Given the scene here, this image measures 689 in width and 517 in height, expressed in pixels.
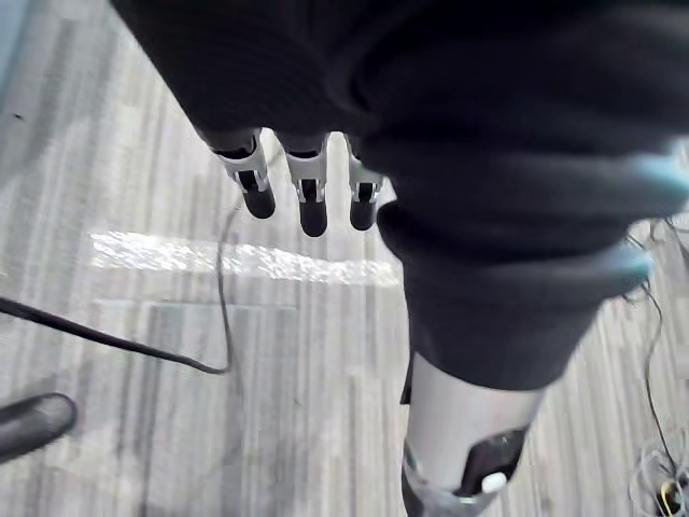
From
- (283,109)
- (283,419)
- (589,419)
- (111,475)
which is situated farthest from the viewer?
(589,419)

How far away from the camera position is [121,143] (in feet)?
1.736

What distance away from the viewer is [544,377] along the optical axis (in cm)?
7.2

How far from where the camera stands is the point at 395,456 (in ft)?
2.150

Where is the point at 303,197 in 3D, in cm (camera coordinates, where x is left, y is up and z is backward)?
(2.7, 3.8, -17.4)

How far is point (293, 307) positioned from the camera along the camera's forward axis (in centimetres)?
61.1

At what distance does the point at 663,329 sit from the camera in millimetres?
994

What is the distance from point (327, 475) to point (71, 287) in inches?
20.25

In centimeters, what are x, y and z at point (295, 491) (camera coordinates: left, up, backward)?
(10.1, -38.0, -56.1)

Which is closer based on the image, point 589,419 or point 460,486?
point 460,486

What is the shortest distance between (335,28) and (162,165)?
612mm

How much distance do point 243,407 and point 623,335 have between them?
1.048 m

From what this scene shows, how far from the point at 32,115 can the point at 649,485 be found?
1.563 metres

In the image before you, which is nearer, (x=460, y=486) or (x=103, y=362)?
(x=460, y=486)

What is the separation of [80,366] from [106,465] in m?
0.143

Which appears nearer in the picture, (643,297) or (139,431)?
(139,431)

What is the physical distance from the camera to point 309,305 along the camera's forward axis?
0.624m

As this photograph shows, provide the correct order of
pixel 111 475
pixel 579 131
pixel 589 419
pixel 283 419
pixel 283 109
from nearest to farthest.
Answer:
pixel 579 131 < pixel 283 109 < pixel 111 475 < pixel 283 419 < pixel 589 419

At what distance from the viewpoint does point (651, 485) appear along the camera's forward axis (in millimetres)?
869

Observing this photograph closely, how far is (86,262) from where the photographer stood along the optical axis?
0.485m

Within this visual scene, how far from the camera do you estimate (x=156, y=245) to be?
1.734 ft

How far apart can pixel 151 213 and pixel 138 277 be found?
0.105m

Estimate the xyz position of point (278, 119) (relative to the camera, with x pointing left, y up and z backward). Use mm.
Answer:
(19, 37, -81)
